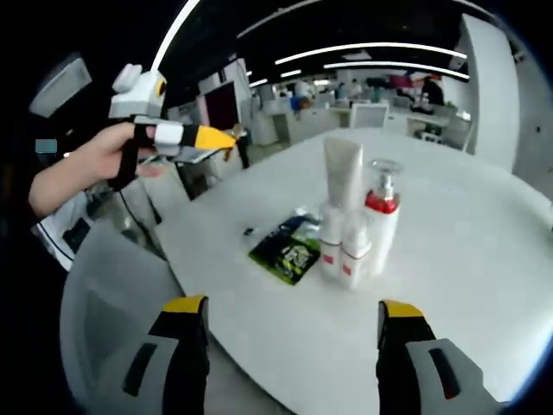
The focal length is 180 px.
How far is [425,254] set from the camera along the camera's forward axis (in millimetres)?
245

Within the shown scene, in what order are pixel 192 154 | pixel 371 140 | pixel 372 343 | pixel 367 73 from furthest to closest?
pixel 367 73, pixel 371 140, pixel 192 154, pixel 372 343

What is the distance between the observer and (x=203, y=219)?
460mm

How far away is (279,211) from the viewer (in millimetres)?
424

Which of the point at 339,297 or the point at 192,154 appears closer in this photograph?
the point at 339,297

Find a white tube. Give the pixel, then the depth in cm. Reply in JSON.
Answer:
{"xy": [342, 186], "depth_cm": 20.2}

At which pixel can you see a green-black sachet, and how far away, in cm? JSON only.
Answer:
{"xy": [289, 251], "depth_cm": 31.3}

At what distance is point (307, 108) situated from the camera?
8.551ft

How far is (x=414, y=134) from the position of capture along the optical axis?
177.6 centimetres

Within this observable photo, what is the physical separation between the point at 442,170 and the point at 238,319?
0.732m

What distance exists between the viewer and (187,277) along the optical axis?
0.303m

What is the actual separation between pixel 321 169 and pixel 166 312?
57.2 centimetres

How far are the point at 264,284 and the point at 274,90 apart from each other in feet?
15.282

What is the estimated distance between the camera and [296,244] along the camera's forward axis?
12.69 inches

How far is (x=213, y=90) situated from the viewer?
2.048ft

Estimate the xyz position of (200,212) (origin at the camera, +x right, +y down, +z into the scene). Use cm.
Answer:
(-25.9, -1.4, 49.7)

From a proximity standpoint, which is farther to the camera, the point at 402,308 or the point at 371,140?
the point at 371,140

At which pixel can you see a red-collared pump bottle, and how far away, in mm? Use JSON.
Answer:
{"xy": [383, 220], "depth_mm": 182}

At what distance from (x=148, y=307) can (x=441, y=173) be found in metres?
0.862

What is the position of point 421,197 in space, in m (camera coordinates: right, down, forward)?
(0.332, -0.048, 0.368)
